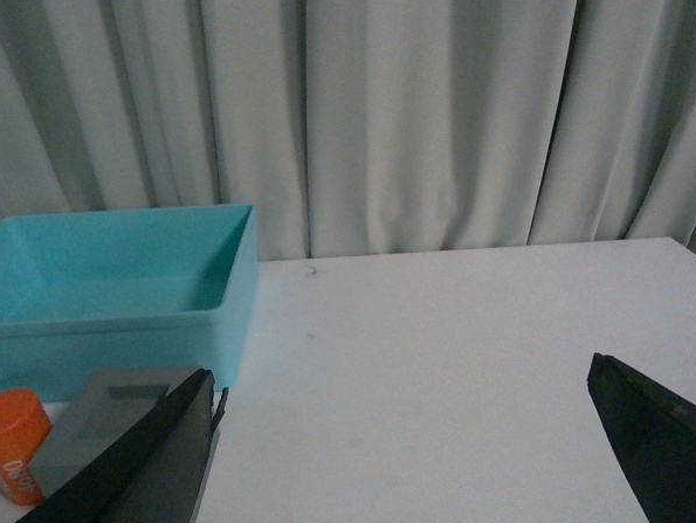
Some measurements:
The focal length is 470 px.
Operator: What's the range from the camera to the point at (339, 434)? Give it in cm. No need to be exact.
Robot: Roughly 41 cm.
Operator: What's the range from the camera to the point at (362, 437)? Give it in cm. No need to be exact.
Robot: Roughly 41 cm.
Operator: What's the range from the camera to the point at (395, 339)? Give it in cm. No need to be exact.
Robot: Roughly 52 cm.
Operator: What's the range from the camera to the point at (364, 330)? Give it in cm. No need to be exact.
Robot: Roughly 53 cm.
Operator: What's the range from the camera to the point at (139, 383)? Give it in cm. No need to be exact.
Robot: Roughly 35 cm.
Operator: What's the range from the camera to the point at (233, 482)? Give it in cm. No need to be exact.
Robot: Roughly 37 cm.
